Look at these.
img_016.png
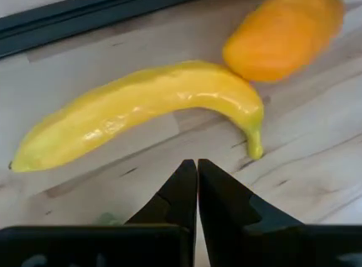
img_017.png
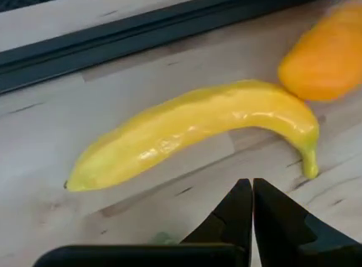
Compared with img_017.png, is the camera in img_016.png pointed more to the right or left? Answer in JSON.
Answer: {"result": "right"}
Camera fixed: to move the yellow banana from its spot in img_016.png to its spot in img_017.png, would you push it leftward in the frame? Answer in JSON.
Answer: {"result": "no"}
